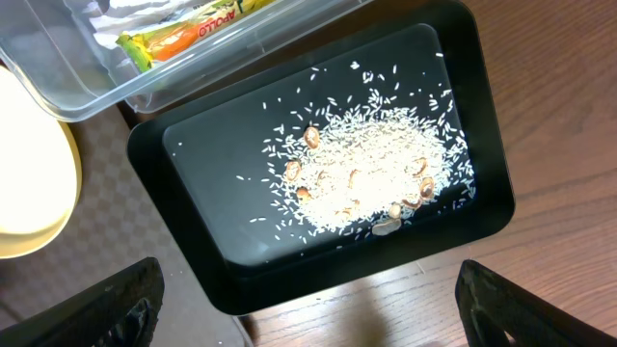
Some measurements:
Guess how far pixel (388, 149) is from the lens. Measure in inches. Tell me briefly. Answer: Its depth is about 10.7 in.
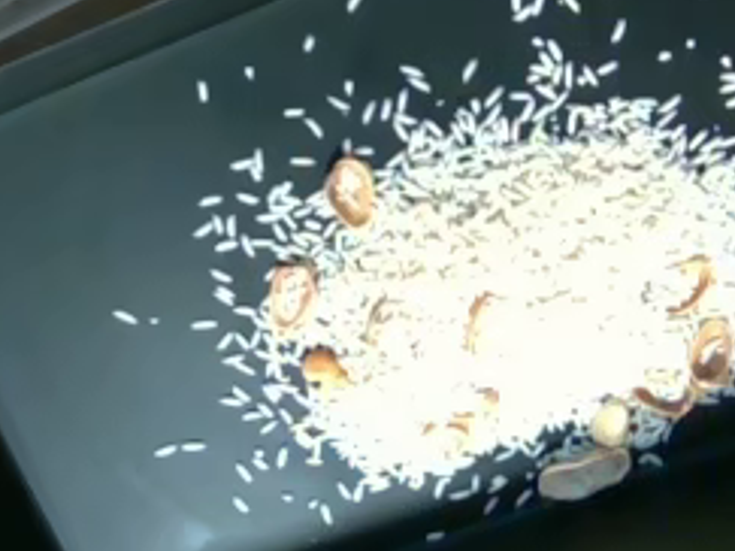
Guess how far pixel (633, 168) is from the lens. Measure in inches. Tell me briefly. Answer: Its depth is about 10.7 in.
